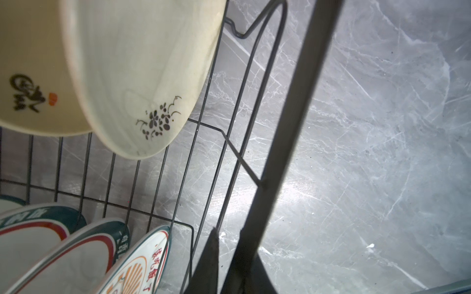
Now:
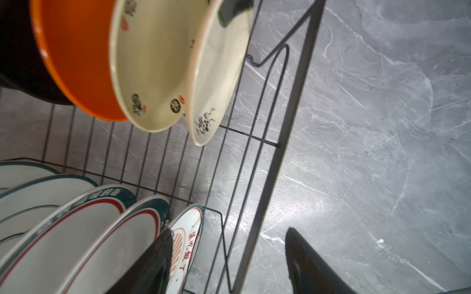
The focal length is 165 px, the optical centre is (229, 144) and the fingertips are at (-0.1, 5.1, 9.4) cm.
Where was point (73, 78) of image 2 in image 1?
out of view
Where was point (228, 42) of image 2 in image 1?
out of view
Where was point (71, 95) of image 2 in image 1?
out of view
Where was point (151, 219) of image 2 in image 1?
[104, 246]
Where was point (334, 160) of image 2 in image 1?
[331, 160]
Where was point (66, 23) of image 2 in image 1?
out of view
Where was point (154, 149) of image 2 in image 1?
[101, 148]
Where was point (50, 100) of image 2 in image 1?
out of view
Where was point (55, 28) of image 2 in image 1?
out of view
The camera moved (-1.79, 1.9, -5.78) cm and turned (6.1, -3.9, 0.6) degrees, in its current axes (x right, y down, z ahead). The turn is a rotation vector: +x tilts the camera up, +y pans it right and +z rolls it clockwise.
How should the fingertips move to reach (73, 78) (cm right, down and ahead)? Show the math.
Same point in image 1: out of view, so can't triangulate
Depth by eye ≈ 13.2 cm
Right of the camera ≈ -12.5 cm
Down from the camera ≈ -5.0 cm
From the fingertips = (right, down, depth) - fingertips = (-12.5, -5.0, 13.2) - (-0.1, 5.1, 9.4) = (-12.4, -10.1, 3.8) cm
Between the fingers? no
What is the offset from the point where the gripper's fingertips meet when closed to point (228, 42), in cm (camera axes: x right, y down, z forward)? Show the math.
Same point in image 1: out of view, so can't triangulate
Depth by eye ≈ 14.7 cm
Right of the camera ≈ -0.1 cm
Down from the camera ≈ -8.5 cm
From the fingertips = (right, down, depth) - fingertips = (-0.1, -8.5, 14.7) - (-0.1, 5.1, 9.4) = (0.0, -13.6, 5.3) cm
Between the fingers? no
